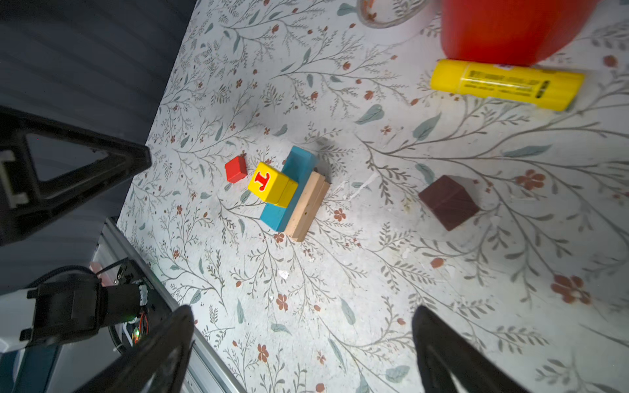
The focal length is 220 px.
**Starting above the yellow cube at (274, 187), does the gripper need to move left in the image to reach the yellow printed tube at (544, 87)? Return JSON.**
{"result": "no"}

**Suppose the robot spins its wrist half a turn around the camera's viewing axis. Would the yellow printed tube then appear left or right of the yellow cube at (274, 187)? Return JSON.**
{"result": "left"}

